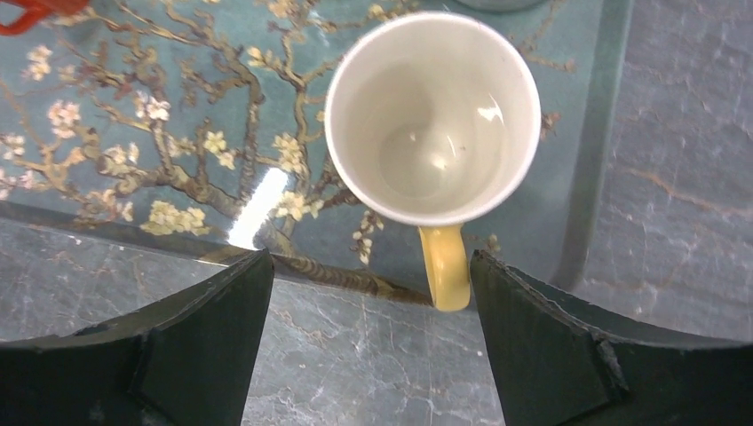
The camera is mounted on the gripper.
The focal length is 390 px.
Q: From the gripper's fingertips, what is the position of the white cup, in cm? Axes: x forward, y right, z up.
A: [6.5, 3.4, 7.5]
